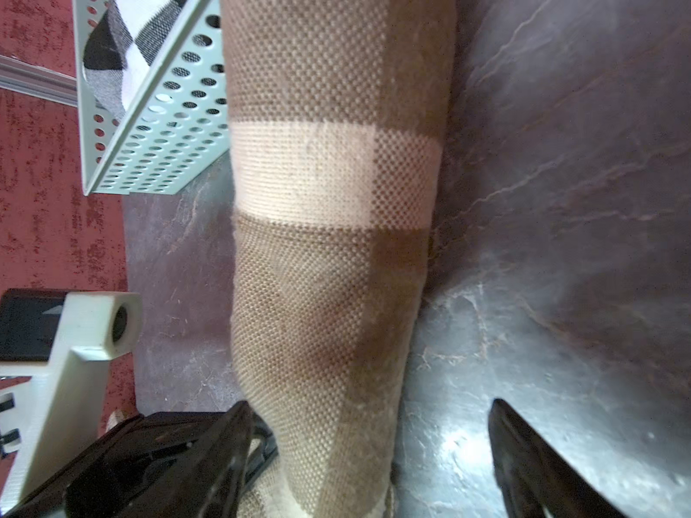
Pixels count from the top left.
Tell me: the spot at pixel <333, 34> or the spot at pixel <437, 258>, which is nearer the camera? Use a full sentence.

Of the two, the spot at pixel <333, 34> and the spot at pixel <437, 258>, the one nearest the camera is the spot at pixel <333, 34>.

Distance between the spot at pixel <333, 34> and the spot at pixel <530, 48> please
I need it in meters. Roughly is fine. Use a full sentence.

A straight line from the spot at pixel <333, 34> to the spot at pixel <530, 48> would be 0.08 m long.

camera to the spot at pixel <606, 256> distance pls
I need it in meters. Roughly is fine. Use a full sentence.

The distance between the lens and the spot at pixel <606, 256> is 0.10 m.

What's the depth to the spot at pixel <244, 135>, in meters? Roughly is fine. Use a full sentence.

The distance between the lens and the spot at pixel <244, 135> is 0.11 m.

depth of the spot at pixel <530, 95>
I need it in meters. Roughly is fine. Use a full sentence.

The distance between the lens and the spot at pixel <530, 95> is 0.11 m.

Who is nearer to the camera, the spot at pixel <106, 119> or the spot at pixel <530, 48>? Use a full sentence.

Measured from the camera, the closer of the spot at pixel <106, 119> and the spot at pixel <530, 48> is the spot at pixel <530, 48>.

